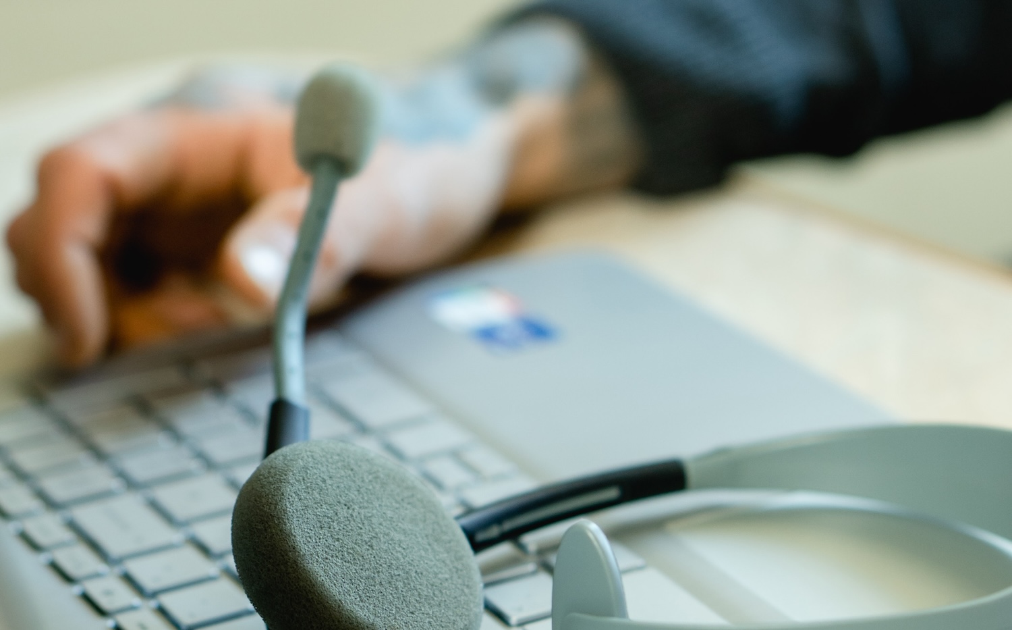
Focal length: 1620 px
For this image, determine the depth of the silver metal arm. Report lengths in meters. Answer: 0.414 m
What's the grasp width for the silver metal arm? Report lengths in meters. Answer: 0.006 m
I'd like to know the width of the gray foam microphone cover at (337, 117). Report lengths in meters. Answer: 0.021 m
